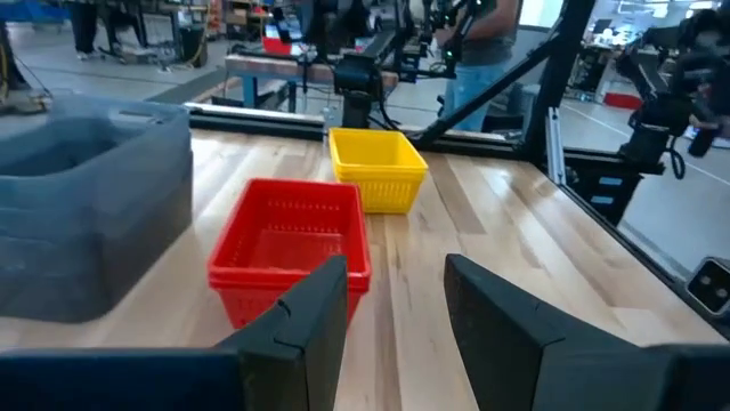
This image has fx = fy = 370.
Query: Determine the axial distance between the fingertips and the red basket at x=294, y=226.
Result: 27.1 centimeters
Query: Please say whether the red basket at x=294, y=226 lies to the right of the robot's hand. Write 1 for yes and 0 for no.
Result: 0
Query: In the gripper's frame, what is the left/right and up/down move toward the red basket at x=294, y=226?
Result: left 9.0 centimeters / down 9.9 centimeters
